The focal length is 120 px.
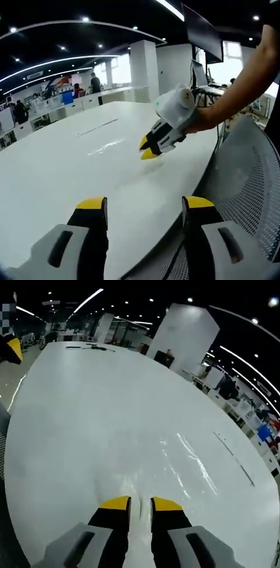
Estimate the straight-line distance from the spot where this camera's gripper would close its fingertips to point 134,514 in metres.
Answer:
0.05

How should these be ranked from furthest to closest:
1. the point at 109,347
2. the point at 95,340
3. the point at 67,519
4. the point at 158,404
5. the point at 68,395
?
1. the point at 95,340
2. the point at 109,347
3. the point at 158,404
4. the point at 68,395
5. the point at 67,519

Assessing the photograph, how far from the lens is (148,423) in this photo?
0.29 metres

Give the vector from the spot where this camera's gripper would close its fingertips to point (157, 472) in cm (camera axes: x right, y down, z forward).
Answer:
(2.0, 0.9, 7.5)

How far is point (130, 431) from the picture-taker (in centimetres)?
24.8

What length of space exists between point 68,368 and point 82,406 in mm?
271

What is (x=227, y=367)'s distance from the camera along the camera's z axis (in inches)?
146.50

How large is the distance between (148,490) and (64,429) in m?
0.17

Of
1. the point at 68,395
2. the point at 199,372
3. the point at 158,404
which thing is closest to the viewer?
the point at 68,395

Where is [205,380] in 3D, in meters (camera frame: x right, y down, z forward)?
(1.268, -0.936, 2.047)

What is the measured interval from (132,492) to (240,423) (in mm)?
4576

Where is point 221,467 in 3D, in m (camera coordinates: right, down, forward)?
(0.233, 0.107, 0.282)

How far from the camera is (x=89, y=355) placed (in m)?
0.62

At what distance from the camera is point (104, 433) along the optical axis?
0.22 metres

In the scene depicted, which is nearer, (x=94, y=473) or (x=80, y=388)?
(x=94, y=473)

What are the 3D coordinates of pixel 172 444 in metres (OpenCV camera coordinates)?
(0.074, 0.036, 0.271)

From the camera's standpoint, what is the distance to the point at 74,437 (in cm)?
18.6

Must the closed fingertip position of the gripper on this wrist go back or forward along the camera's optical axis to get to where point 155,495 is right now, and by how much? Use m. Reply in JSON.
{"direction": "forward", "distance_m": 0.041}

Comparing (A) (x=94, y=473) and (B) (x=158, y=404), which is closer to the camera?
(A) (x=94, y=473)

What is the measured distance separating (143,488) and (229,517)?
218 mm

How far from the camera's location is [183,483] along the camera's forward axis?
199 mm

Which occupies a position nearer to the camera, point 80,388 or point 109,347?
point 80,388

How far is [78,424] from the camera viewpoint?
210 millimetres

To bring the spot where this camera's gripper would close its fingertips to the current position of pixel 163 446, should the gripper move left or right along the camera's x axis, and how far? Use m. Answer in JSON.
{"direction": "right", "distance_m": 0.038}

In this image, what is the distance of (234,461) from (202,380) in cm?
228.5

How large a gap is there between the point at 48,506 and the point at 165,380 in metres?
0.75

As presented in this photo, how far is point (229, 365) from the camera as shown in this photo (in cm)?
362.2
